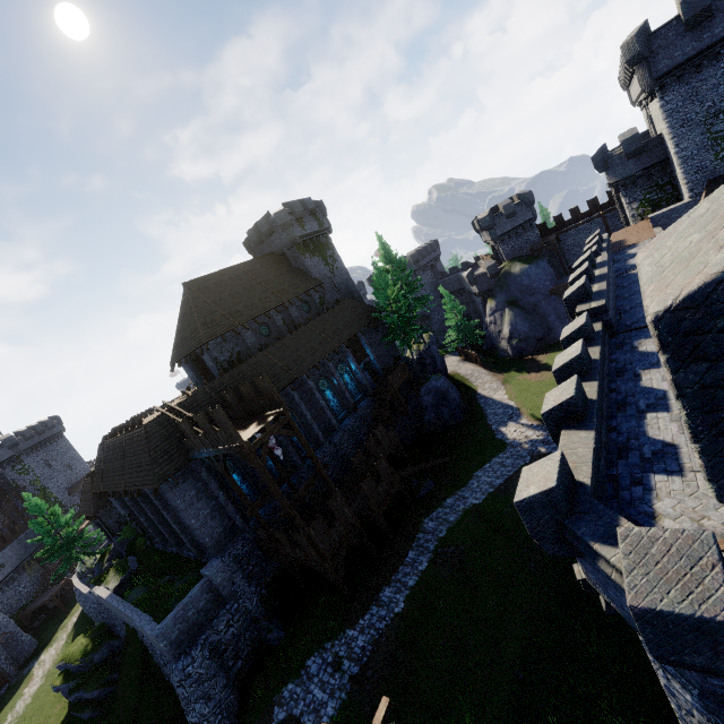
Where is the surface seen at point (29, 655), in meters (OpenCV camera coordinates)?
(-37.06, 32.77, 40.41)

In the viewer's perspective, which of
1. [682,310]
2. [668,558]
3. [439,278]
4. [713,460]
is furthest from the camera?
[439,278]

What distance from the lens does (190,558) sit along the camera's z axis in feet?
79.3

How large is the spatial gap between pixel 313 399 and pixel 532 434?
18.8 m

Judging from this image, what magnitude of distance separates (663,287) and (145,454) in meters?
25.8

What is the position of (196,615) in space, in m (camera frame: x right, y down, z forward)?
(-9.15, 14.02, 19.98)

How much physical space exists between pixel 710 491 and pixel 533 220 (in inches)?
2047

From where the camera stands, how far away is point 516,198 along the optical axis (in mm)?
47969

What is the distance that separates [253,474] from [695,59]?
42129mm

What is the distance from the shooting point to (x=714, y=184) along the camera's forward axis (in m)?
27.4

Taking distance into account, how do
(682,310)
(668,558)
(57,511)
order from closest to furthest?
(682,310)
(668,558)
(57,511)

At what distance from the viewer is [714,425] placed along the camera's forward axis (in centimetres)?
187

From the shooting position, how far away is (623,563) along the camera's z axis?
646 centimetres

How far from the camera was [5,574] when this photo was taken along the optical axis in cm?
4559

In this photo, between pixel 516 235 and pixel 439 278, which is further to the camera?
pixel 439 278

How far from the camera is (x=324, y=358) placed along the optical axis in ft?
106

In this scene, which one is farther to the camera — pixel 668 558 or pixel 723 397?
pixel 668 558

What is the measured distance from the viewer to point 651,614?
592 centimetres

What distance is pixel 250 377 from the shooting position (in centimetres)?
2798

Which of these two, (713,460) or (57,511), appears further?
(57,511)

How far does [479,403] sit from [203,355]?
94.0 feet

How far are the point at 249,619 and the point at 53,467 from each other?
189ft

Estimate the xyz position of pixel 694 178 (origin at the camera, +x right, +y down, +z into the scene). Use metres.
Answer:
(25.68, -14.22, 28.00)
